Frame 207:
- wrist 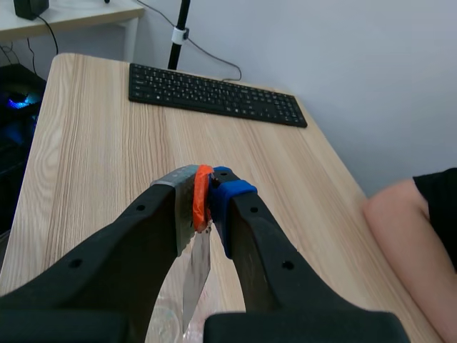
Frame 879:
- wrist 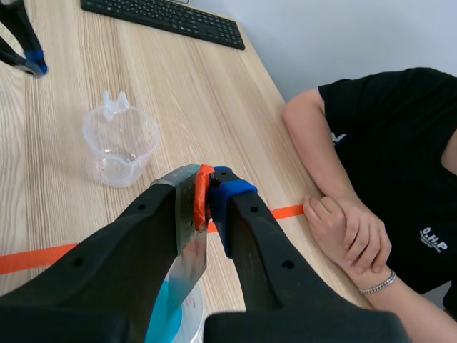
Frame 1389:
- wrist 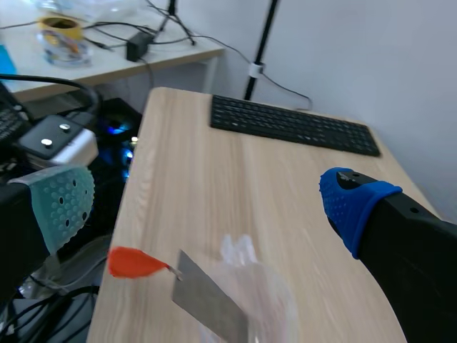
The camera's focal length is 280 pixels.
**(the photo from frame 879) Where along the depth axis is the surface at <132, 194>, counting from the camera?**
Approx. 406 mm

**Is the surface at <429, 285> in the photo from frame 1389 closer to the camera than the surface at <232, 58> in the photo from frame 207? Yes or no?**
Yes

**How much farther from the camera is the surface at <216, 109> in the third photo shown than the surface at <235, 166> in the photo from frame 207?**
117 mm

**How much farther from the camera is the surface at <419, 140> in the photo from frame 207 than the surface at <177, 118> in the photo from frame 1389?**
93 mm

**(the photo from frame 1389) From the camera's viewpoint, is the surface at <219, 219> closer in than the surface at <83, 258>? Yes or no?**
Yes

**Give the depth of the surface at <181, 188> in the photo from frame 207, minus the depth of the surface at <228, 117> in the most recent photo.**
-506 mm

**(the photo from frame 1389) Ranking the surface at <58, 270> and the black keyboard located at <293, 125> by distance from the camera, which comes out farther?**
The surface at <58, 270>

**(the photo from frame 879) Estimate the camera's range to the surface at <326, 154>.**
Approx. 577 mm

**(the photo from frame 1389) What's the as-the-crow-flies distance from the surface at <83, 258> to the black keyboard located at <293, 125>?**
Approx. 929 mm

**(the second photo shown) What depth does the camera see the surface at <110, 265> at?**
Approx. 66 mm

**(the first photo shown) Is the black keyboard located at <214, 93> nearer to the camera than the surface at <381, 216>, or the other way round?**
The surface at <381, 216>

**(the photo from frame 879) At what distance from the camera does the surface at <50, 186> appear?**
Approx. 362 mm

